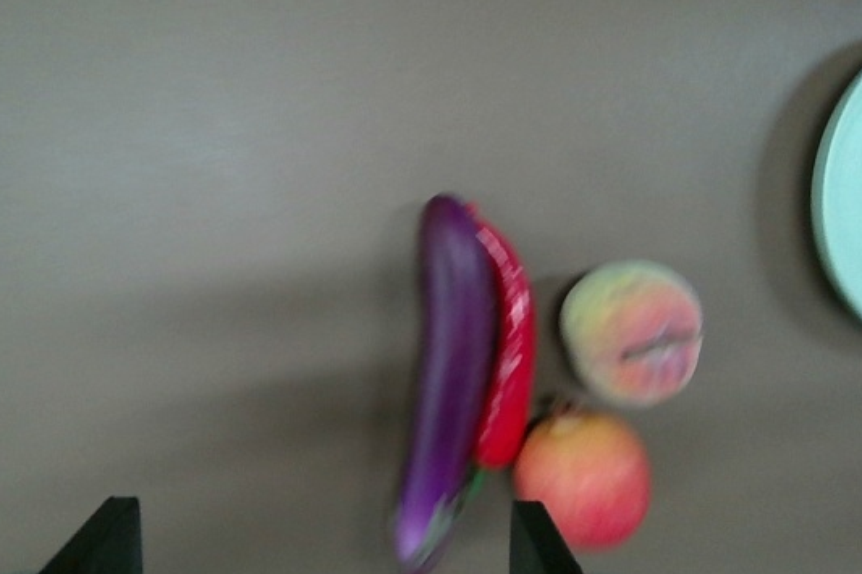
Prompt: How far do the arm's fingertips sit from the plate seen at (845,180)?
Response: 43.2 cm

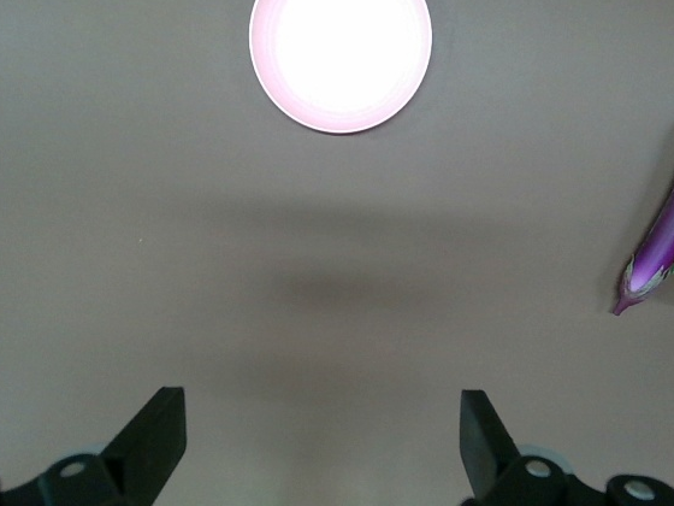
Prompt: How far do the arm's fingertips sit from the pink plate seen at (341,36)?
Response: 44.5 cm

